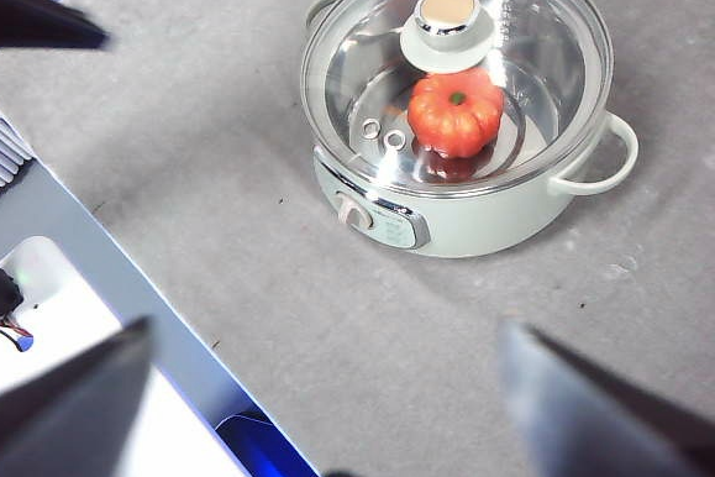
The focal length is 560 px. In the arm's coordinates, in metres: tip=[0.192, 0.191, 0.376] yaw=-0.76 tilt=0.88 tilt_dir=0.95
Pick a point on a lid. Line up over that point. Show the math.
Lid: pixel (458, 68)
Where the gripper would land: (394, 470)
Gap right in the image ≈ 0.065 m
Gap up in the image ≈ 0.257 m
Image right, in the arm's axes = (cos(yaw), sin(yaw)) = (cos(-0.76), sin(-0.76)) = (0.725, -0.689)
Image up, in the arm's axes = (-sin(yaw), cos(yaw)) = (0.689, 0.725)
Move = gap right × image right + gap up × image up = 0.065 × (0.725, -0.689) + 0.257 × (0.689, 0.725) = (0.224, 0.142) m
Target = tip + move = (0.192, 0.191) + (0.224, 0.142) = (0.416, 0.333) m
Length of the move = √(0.224² + 0.142²) = 0.265 m
Lined up before the move (within 0.02 m)? 0.265 ≥ 0.02, so no
